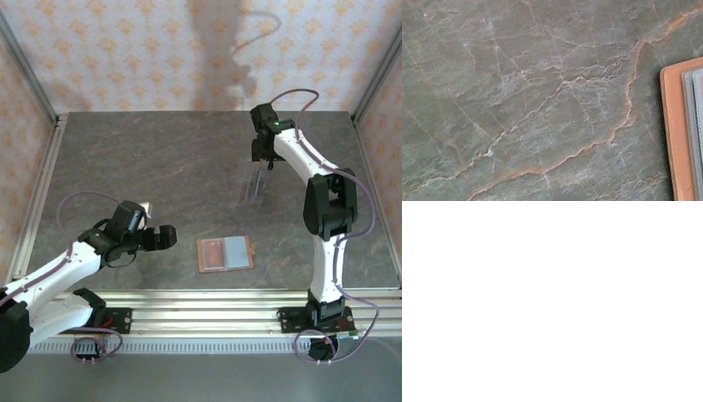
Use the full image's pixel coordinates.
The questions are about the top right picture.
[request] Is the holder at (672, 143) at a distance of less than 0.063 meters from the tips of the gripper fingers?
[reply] Nope
